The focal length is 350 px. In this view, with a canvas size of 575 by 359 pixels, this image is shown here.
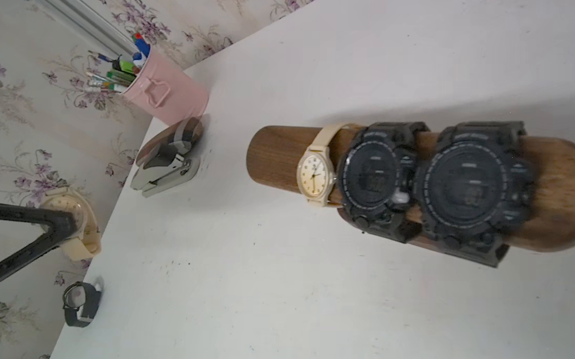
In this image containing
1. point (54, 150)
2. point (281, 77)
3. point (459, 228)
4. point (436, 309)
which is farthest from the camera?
point (54, 150)

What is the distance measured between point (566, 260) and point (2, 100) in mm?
855

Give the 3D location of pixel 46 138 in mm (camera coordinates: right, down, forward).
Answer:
(-468, -71, 721)

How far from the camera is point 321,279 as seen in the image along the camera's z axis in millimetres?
313

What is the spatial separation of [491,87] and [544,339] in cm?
18.5

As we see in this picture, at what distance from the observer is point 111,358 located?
0.49 meters

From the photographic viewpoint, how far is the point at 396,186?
7.43 inches

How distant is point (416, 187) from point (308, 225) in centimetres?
18.3

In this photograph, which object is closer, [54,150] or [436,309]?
[436,309]

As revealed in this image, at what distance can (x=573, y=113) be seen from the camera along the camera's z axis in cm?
23.6

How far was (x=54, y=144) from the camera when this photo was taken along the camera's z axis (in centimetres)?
73.0

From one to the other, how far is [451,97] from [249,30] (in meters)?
0.47

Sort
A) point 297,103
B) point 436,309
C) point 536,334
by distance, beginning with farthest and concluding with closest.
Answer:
point 297,103 → point 436,309 → point 536,334

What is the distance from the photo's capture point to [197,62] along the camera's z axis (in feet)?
2.66

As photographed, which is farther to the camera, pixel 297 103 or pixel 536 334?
pixel 297 103

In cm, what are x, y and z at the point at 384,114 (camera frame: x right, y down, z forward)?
(9.9, -5.9, 35.3)

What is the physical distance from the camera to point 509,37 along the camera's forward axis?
0.976ft

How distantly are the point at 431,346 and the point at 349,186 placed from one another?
0.12 m

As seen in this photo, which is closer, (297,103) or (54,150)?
(297,103)

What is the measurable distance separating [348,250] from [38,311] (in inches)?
26.12

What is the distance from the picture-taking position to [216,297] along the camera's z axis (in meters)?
0.40

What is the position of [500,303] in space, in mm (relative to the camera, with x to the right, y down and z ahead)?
(138, 75, 213)

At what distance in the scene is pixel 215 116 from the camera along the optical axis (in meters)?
0.60
